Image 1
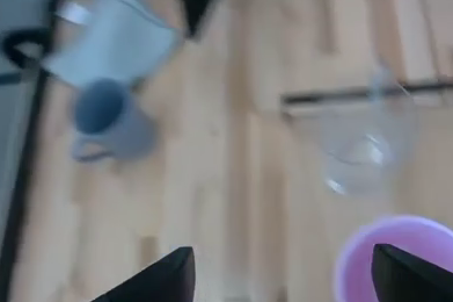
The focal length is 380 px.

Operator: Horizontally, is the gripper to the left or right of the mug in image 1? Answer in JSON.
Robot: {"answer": "right"}
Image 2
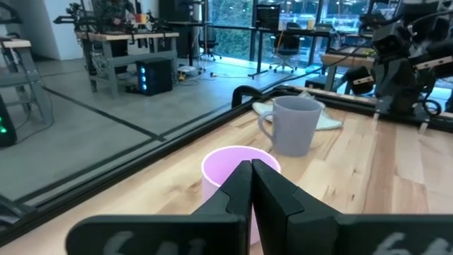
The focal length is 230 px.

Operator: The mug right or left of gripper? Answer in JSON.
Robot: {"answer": "right"}
